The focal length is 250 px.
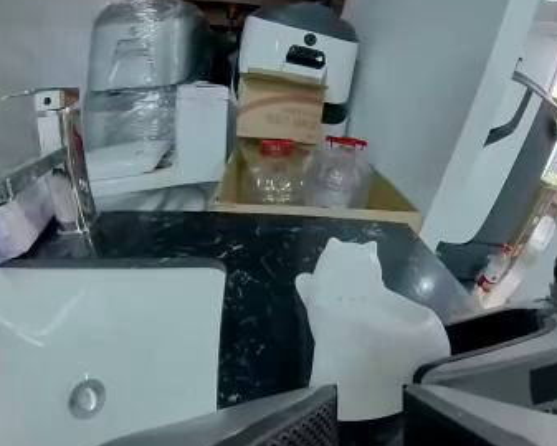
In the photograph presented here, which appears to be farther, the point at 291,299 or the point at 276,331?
the point at 291,299

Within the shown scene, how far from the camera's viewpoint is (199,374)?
17.5 cm

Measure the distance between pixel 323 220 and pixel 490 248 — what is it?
3.837ft

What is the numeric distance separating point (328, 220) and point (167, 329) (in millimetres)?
264

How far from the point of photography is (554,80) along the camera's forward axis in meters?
3.325

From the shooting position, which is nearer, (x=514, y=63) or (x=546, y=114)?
(x=514, y=63)

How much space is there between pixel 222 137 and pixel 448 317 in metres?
0.916

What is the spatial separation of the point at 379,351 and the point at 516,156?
1.207 metres

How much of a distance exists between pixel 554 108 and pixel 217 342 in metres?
1.434

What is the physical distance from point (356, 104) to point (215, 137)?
0.809 metres

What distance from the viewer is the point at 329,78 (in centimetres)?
107.9

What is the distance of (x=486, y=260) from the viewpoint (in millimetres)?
1001

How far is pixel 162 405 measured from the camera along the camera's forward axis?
0.502 feet

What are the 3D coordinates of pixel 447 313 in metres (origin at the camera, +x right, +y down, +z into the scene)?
(0.181, 0.098, 0.220)

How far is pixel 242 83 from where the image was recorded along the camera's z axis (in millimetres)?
907

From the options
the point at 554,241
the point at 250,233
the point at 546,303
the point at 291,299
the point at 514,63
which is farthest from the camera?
the point at 554,241

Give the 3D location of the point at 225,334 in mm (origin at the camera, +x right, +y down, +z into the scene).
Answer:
(-48, 90, 203)

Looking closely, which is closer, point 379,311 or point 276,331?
point 379,311

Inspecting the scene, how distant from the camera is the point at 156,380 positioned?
6.73 inches

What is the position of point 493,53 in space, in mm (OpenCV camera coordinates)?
(468, -450, 417)

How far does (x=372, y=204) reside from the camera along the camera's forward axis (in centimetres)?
95.4

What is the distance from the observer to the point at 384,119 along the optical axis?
96.7 centimetres

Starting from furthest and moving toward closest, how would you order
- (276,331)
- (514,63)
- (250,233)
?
1. (514,63)
2. (250,233)
3. (276,331)
